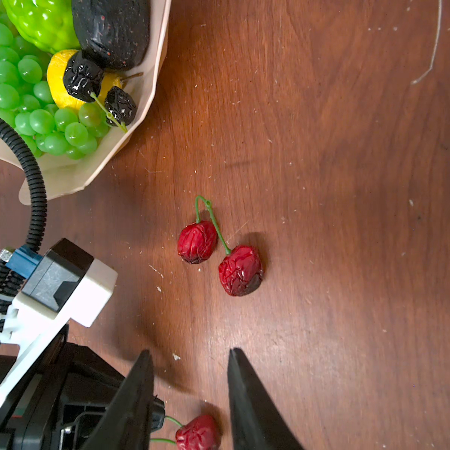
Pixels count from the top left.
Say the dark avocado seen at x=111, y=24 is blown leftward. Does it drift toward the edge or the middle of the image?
the edge
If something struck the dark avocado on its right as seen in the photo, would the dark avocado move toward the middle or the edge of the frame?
the edge
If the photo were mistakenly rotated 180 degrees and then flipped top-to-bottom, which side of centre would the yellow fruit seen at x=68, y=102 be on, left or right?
right
